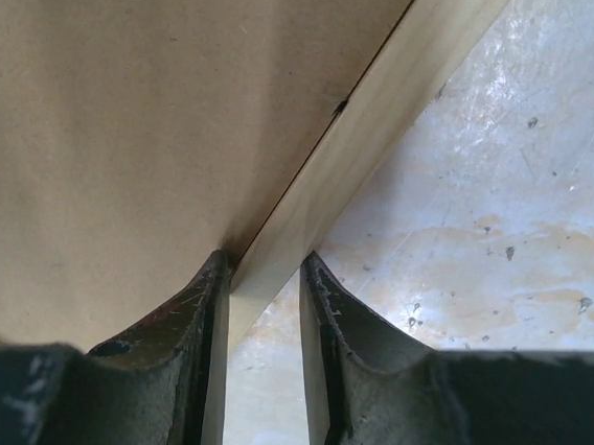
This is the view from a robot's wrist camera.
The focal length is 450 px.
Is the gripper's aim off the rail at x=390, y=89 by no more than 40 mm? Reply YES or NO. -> NO
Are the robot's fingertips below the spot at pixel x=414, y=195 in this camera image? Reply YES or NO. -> YES
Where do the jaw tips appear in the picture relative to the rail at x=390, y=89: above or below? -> below
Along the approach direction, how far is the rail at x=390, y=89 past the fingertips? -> 0.9 cm
